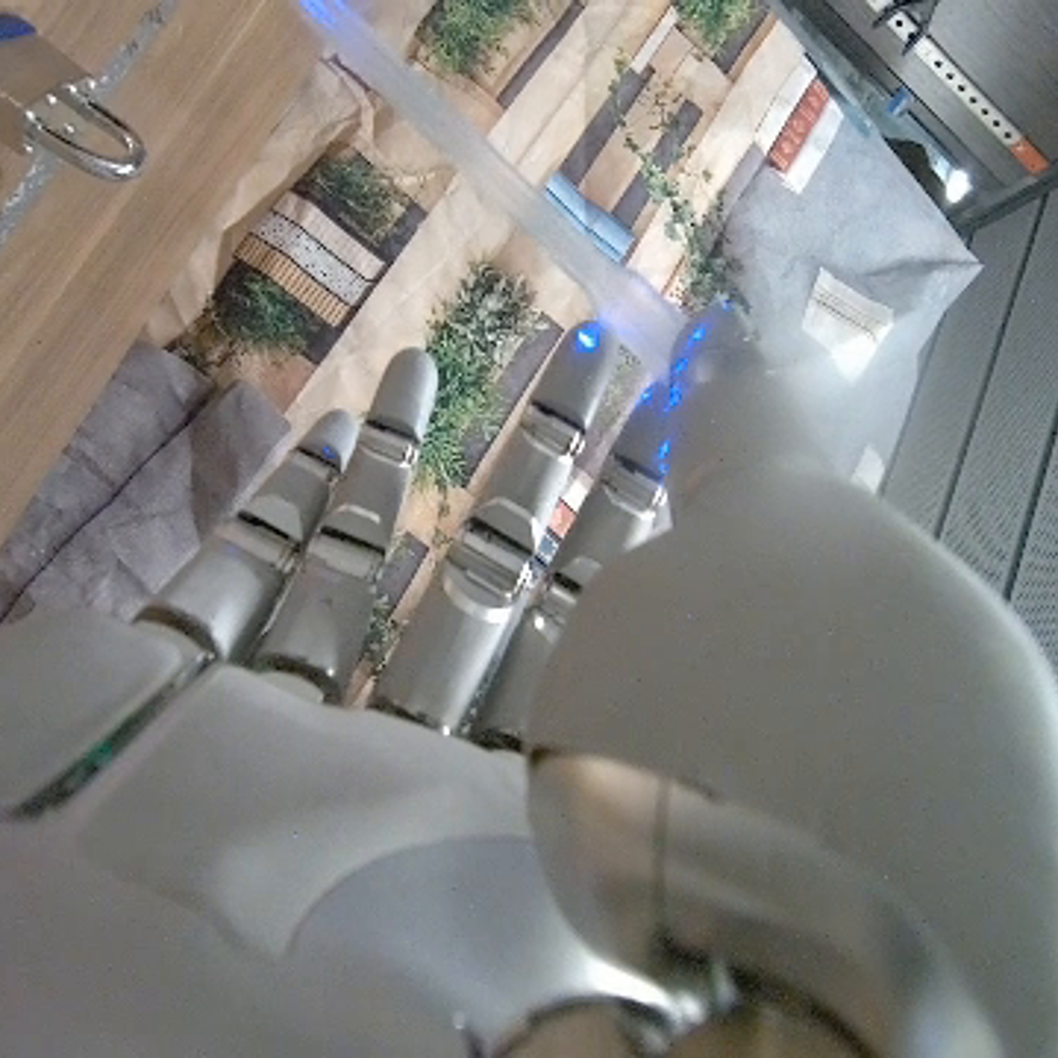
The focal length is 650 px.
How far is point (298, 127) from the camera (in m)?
0.683
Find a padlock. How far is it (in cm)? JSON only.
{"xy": [13, 86], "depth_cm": 27.1}
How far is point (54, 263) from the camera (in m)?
0.425
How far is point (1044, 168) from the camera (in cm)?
182.1
